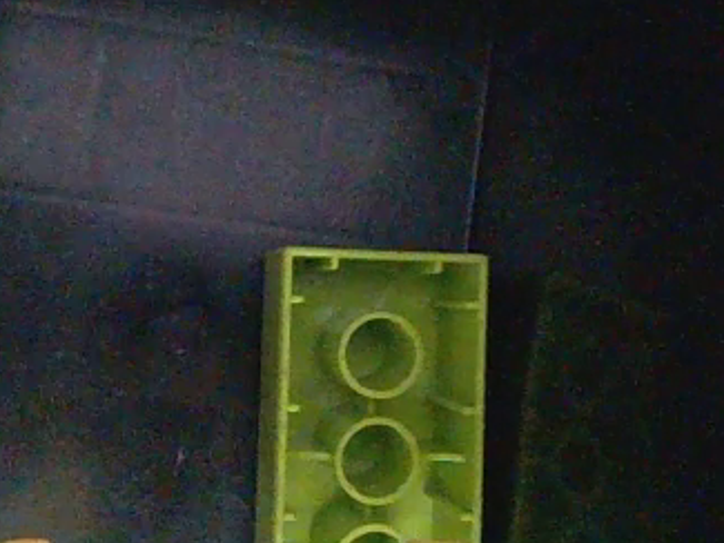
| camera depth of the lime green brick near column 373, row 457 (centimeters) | 14 |
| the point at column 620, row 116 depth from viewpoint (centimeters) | 12 |
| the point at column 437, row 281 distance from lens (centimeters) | 14 |
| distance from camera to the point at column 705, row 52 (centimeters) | 11 |
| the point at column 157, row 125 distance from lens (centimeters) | 15 |
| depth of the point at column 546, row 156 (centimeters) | 14 |
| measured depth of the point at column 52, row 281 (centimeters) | 14 |
